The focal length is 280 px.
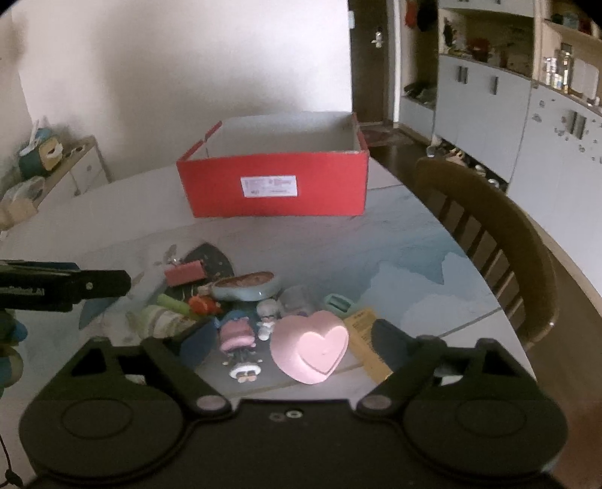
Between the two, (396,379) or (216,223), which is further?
(216,223)

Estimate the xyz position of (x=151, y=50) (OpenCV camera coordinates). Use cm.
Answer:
(-60.8, -86.5, 82.2)

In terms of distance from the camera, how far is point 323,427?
0.175 ft

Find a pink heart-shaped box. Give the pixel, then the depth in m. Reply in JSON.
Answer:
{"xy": [312, 346], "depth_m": 0.211}

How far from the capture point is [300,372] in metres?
0.21

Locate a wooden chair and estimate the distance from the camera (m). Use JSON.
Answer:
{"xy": [500, 233], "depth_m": 0.375}

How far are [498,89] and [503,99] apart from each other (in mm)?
81

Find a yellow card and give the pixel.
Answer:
(367, 339)

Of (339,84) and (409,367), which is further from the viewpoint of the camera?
(339,84)

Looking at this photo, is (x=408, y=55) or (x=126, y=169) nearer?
(x=126, y=169)

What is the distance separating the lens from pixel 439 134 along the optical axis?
2122mm

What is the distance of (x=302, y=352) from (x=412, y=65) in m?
3.12

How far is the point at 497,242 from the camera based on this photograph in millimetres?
385

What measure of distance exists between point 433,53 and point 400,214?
113.60 inches

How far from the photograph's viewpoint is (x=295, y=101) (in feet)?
3.78

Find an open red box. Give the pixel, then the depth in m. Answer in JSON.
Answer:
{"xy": [275, 188], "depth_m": 0.387}

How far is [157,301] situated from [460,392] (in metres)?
0.34

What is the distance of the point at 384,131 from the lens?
8.723 ft

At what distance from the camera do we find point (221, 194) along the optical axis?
1.321 ft

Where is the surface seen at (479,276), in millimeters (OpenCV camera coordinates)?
(235, 27, 302)

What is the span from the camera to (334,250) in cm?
36.1
